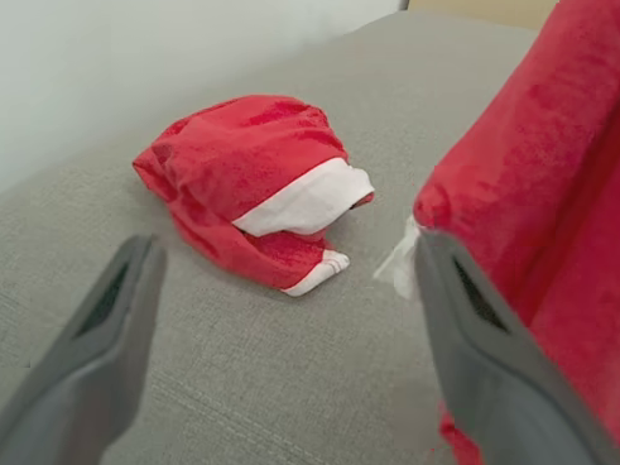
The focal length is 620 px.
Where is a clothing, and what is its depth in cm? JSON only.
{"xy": [248, 171], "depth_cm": 40.0}
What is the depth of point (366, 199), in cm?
42.3
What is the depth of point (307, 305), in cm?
40.0
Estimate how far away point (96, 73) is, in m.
0.73
